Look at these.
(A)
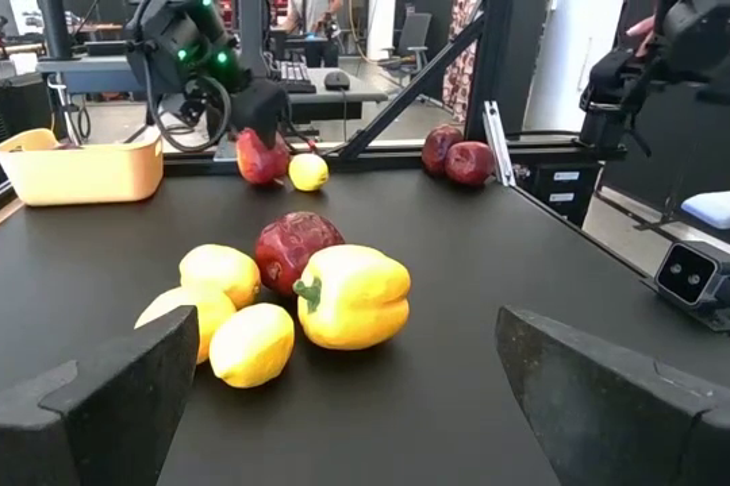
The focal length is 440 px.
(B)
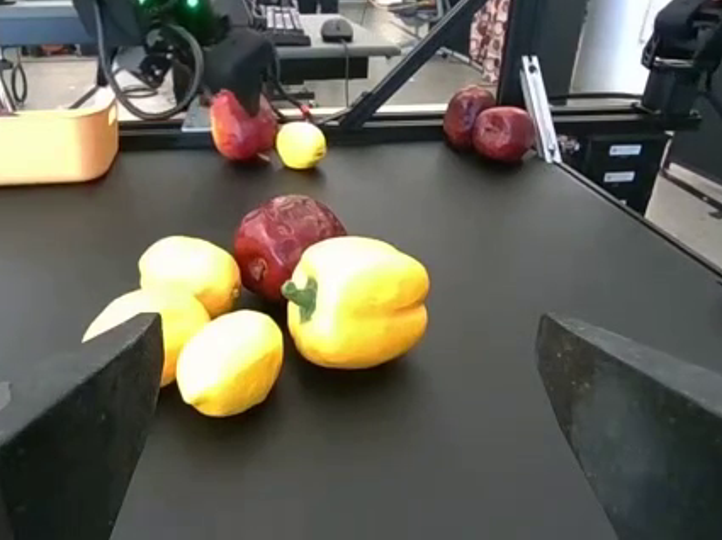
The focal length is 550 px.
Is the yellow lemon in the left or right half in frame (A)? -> left
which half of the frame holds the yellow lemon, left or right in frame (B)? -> left
